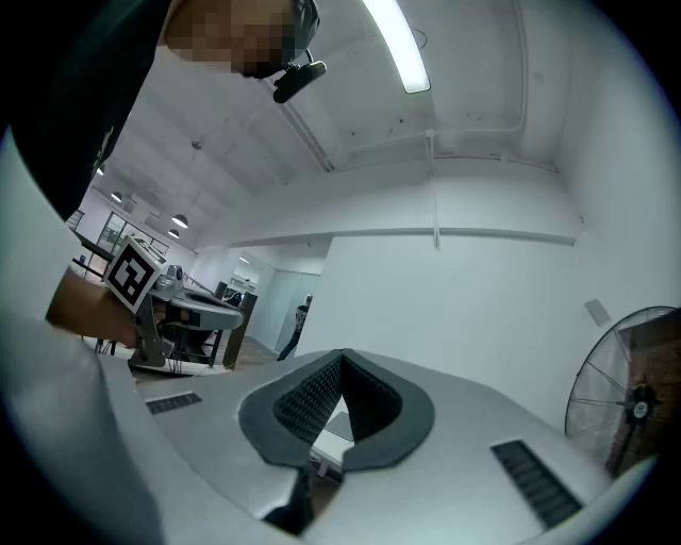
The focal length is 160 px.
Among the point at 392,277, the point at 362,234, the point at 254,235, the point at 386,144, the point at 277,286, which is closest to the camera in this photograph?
the point at 392,277

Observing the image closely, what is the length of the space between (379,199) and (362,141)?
103.3 cm

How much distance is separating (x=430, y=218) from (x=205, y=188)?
5.568m

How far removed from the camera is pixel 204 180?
320.3 cm

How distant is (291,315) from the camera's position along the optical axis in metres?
4.219

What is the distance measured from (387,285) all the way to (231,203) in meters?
5.059

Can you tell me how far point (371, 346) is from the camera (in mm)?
1070

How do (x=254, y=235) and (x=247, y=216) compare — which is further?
(x=247, y=216)

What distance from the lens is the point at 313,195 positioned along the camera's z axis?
2.234m

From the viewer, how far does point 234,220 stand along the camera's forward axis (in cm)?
367.6

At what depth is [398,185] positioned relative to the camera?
1.544 metres

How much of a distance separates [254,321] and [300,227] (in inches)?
162.48

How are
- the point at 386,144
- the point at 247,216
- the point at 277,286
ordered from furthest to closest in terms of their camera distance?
the point at 277,286 → the point at 247,216 → the point at 386,144

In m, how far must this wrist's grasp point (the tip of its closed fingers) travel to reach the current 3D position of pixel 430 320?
1.078

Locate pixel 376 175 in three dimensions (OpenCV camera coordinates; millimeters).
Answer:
(408, -1176, 1775)

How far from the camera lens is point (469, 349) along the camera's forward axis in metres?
0.776

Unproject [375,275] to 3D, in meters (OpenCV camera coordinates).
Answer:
(0.265, 0.033, 1.300)

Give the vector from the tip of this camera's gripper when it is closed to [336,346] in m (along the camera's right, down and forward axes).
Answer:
(-0.040, 0.536, 1.081)

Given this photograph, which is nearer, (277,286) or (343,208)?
(343,208)

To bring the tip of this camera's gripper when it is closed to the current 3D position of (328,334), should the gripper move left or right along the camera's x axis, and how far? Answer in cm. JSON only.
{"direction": "left", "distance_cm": 11.2}

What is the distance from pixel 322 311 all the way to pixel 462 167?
1.976 metres

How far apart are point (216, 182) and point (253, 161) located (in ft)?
5.537

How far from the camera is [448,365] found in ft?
2.617

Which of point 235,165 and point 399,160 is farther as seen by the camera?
point 235,165

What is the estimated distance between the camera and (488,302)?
0.823 meters

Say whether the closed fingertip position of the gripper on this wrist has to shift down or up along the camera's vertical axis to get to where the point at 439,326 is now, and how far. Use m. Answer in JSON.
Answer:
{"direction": "down", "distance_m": 0.306}

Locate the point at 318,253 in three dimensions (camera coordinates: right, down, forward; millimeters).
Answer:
(-661, -476, 4363)
